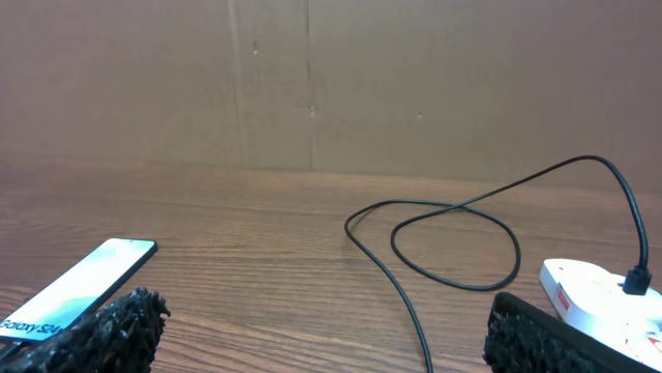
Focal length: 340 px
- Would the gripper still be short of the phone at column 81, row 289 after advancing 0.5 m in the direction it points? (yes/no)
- no
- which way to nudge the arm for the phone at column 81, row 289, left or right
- It's left for the phone at column 81, row 289.
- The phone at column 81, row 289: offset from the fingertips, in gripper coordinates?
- It's 0.269 m left, 0.181 m down and 0.206 m forward in the gripper's frame.
